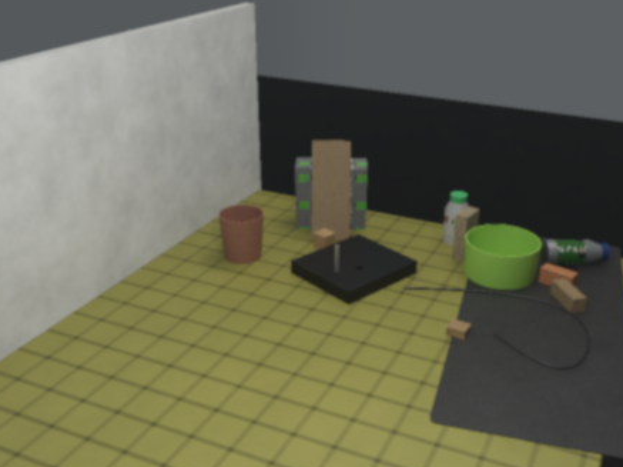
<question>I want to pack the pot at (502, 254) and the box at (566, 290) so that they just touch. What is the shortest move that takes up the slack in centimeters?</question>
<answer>3.9 cm</answer>
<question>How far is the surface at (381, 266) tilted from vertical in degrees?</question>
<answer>90°</answer>
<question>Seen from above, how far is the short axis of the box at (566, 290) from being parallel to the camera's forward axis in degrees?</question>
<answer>78°</answer>
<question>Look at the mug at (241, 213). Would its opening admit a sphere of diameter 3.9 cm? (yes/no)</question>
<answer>Yes</answer>
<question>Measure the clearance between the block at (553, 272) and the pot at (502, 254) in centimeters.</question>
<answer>0.8 cm</answer>
